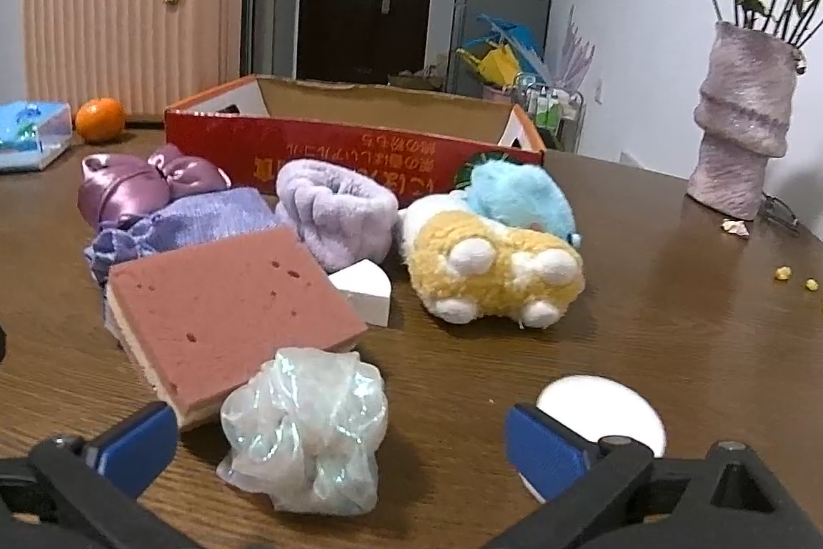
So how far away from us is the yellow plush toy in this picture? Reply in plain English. I'd say 0.280m.
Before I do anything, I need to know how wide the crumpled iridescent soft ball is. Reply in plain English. The crumpled iridescent soft ball: about 0.058m.
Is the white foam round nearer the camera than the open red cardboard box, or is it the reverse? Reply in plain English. That's the white foam round.
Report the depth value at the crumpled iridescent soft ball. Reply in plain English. Close to 0.174m.
